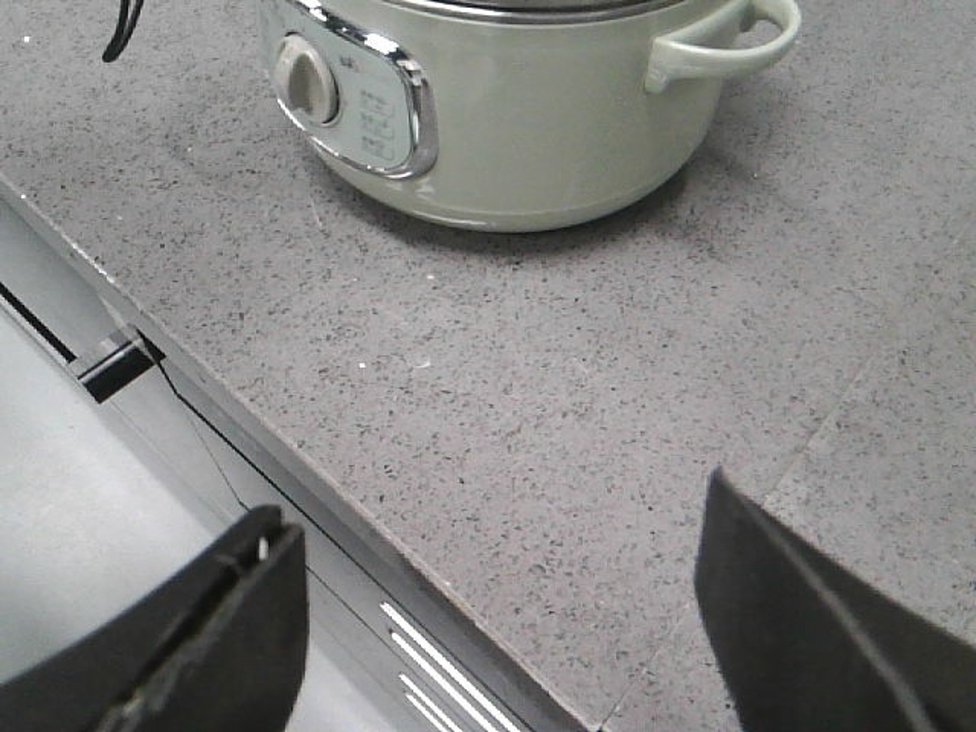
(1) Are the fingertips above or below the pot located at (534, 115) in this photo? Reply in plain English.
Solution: In the photo, the fingertips are below the pot located at (534, 115).
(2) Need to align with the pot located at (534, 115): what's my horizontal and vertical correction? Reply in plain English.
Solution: Needs 1.7 centimetres to the right and 5.1 centimetres up to point at the pot located at (534, 115).
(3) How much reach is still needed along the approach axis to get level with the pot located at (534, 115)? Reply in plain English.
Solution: 23.9 centimetres forward.
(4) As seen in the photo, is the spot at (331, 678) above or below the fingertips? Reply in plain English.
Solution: In the photo, the spot at (331, 678) is below the fingertips.
